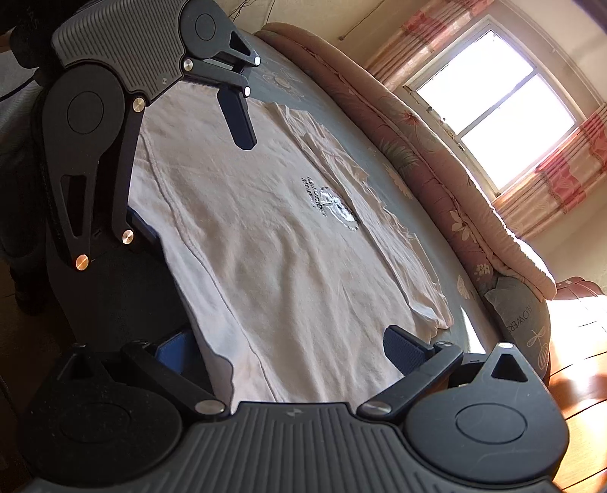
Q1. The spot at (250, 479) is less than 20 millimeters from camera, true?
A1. No.

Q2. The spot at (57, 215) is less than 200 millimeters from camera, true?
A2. Yes.

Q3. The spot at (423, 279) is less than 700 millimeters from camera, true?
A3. Yes.

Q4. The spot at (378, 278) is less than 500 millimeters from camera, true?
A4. Yes.

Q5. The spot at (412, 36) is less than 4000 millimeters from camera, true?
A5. Yes.

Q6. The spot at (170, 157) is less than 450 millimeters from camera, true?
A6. Yes.

